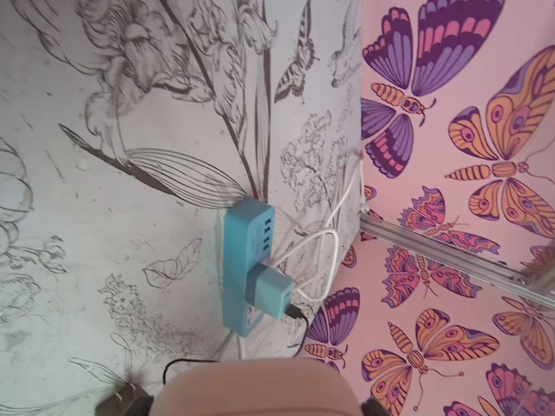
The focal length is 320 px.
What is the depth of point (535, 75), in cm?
41.0
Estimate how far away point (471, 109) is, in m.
0.49
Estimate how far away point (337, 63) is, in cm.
41.0
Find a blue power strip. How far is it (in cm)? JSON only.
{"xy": [251, 216], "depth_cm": 31.4}
